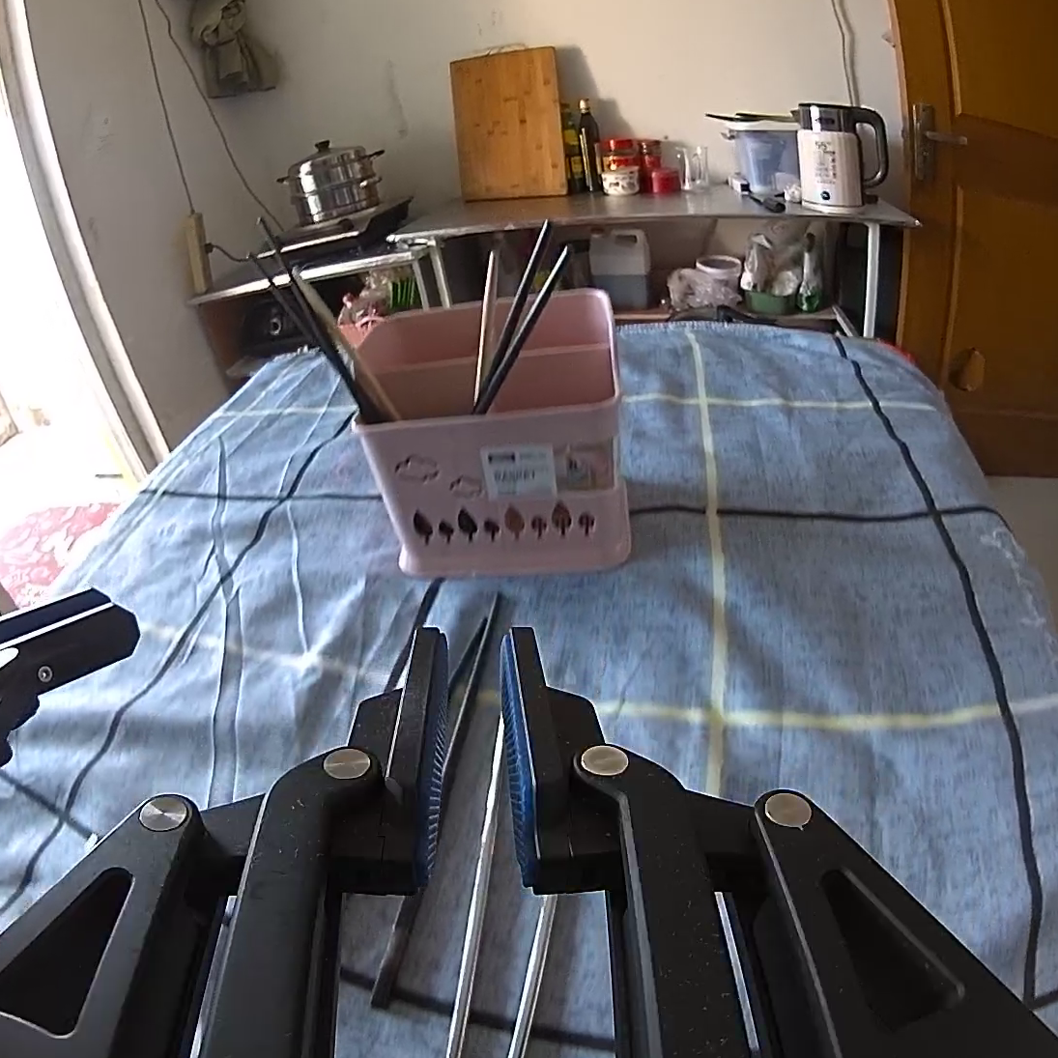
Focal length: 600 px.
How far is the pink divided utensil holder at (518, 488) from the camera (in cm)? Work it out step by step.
Actual size ≈ 13.8 cm
Edge pixels: (364, 446), (618, 428)
Size in pixels = √((618 − 364)² + (446 − 428)²) = 255 px
Depth = focal length × actual size / size in pixels = 600 × 13.8 / 255 = 32.5 cm
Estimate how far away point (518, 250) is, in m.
1.537
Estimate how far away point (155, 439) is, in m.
1.504
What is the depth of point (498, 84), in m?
1.337
